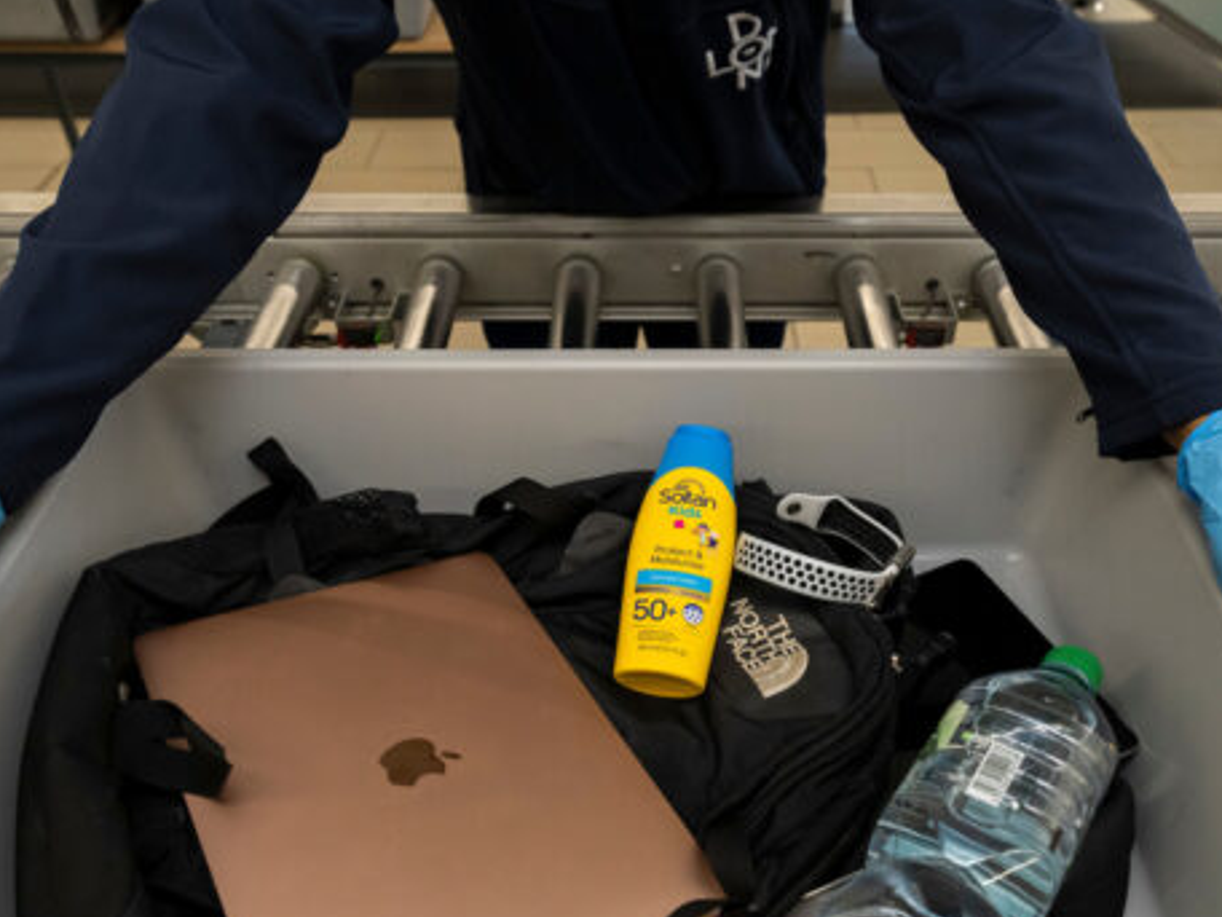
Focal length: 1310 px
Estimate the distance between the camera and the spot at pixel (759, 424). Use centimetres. 84.3 centimeters
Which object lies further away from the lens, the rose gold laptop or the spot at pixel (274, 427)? the spot at pixel (274, 427)
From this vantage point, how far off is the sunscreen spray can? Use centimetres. 73.6 centimeters
